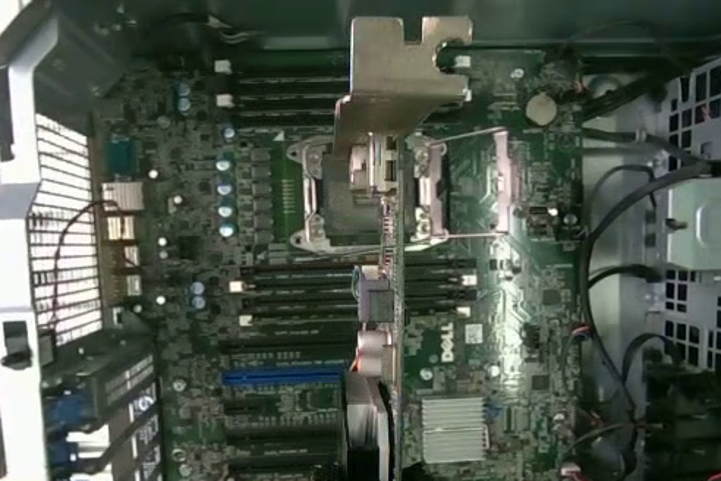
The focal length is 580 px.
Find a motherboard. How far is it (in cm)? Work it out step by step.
Position in the image: (249, 277)
Endpoints: (127, 307), (572, 254)
Apparent span = √((572 − 127)² + (307 − 254)²) = 448 px
Physical span ≈ 29.4 cm
Depth = focal length × physical span / apparent span = 580 × 29.4 / 448 = 38.1 cm
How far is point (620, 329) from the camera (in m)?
0.406
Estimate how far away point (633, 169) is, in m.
0.357
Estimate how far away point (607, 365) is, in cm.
37.2
